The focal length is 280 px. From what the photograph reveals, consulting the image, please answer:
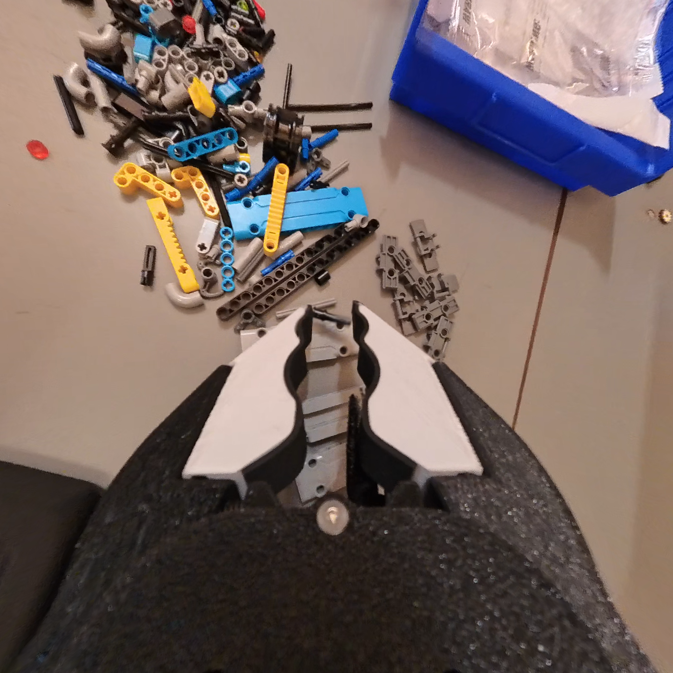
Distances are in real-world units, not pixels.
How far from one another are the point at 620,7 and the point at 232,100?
280mm

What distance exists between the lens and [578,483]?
8.95 inches

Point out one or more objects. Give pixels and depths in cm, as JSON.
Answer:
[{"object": "small black pin", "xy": [329, 315], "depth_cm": 17.6}]

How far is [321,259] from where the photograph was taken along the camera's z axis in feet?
0.593

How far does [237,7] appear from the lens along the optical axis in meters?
0.182

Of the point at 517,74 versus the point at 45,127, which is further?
the point at 517,74

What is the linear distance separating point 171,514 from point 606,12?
0.374 m

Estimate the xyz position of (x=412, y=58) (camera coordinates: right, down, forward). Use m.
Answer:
(0.045, -0.166, 0.168)

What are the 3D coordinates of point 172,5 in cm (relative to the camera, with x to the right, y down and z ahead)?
(-10.1, -20.3, 17.3)

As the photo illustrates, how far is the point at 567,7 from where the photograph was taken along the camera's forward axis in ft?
0.638

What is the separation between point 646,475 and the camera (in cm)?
24.8

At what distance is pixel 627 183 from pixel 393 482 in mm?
293

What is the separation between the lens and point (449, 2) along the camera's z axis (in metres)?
0.185

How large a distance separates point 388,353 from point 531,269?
209 millimetres

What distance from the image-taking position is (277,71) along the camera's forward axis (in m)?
0.192

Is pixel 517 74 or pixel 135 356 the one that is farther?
pixel 517 74

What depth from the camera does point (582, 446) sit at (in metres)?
0.232

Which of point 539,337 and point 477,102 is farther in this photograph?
point 539,337
